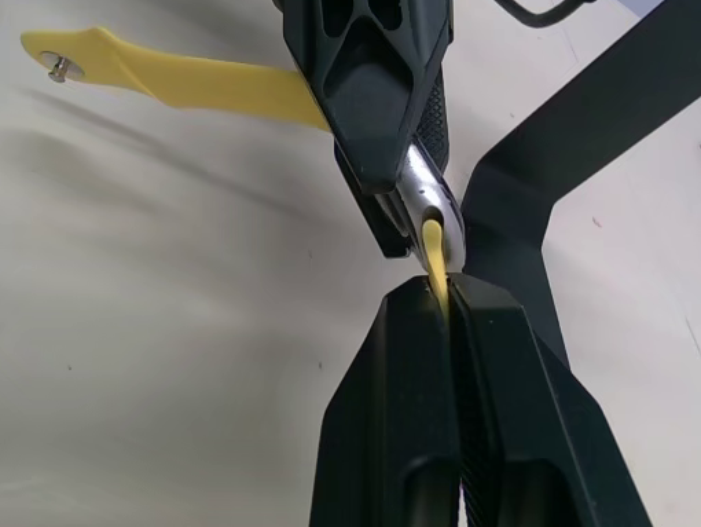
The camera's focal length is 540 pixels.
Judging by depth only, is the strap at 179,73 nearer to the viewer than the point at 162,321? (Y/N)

Y

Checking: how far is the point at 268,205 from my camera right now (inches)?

about 7.2 in

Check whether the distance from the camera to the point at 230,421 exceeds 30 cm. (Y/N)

N

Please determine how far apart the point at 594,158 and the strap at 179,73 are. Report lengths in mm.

about 179 mm

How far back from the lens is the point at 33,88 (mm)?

about 161 mm

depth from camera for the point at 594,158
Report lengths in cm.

about 22.9 cm

